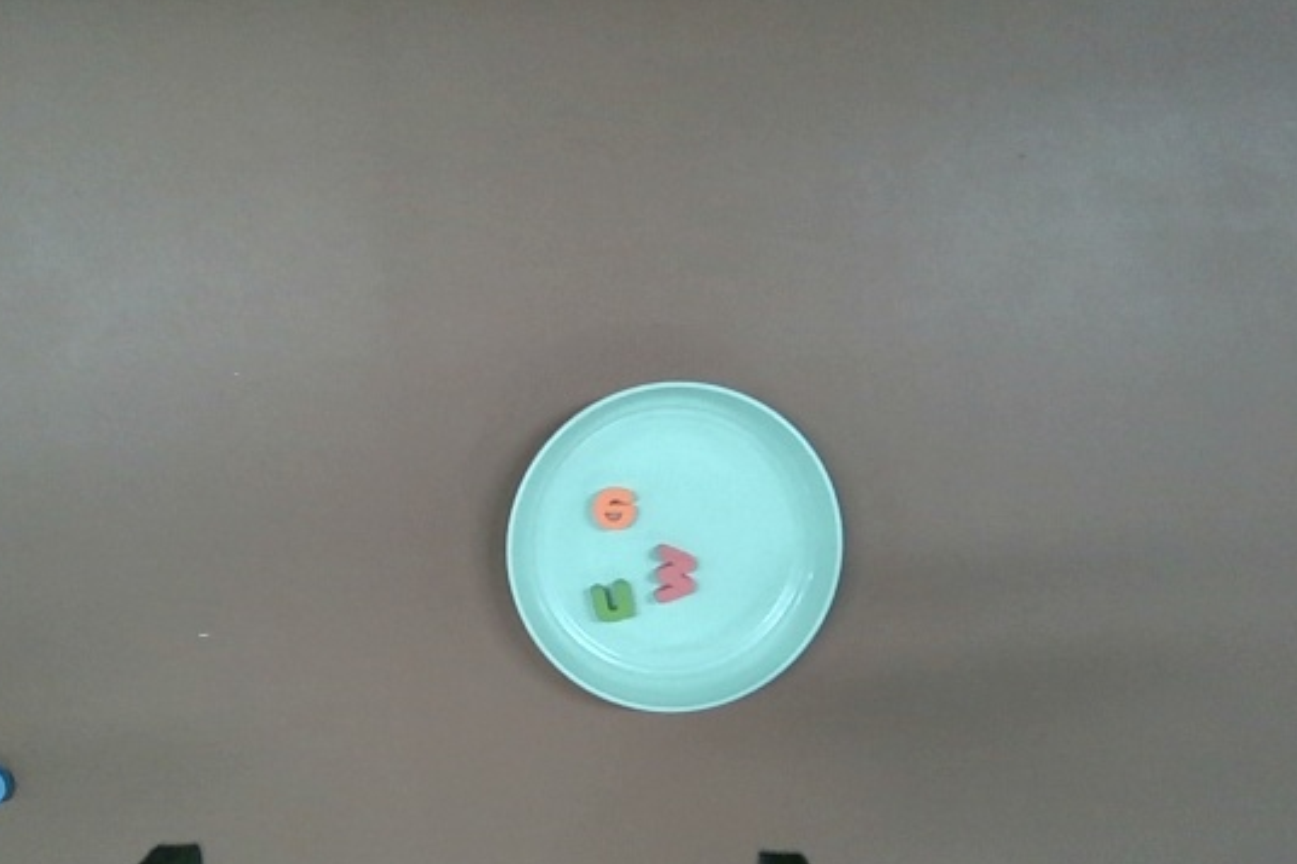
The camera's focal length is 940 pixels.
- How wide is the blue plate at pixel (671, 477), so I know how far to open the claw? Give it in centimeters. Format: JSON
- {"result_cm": 19.9}
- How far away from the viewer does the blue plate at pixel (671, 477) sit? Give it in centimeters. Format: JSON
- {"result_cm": 56.6}
